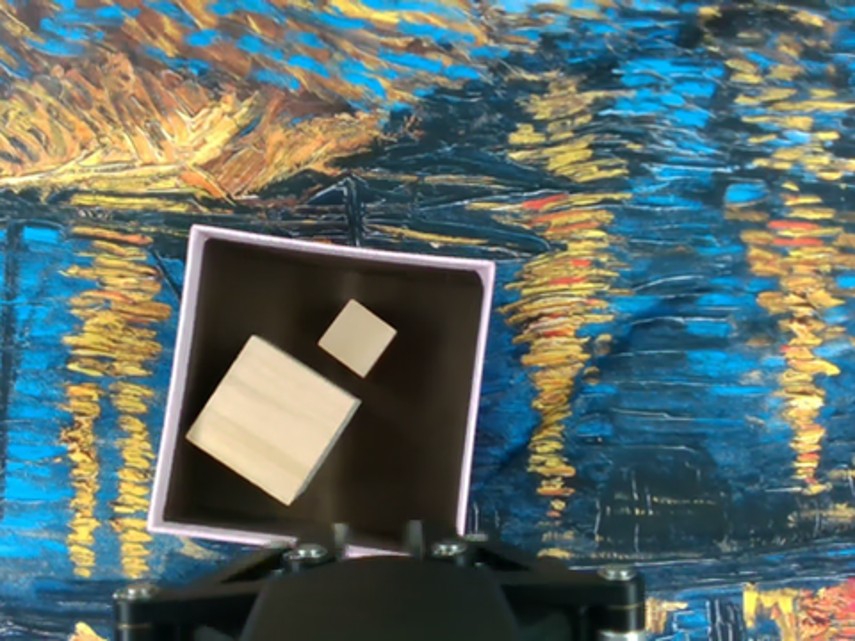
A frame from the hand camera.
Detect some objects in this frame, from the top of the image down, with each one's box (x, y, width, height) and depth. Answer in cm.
- open square box: [148, 226, 347, 324], 44.2 cm
- wooden block: [319, 299, 78, 78], 42.3 cm
- wooden block: [187, 337, 173, 169], 39.3 cm

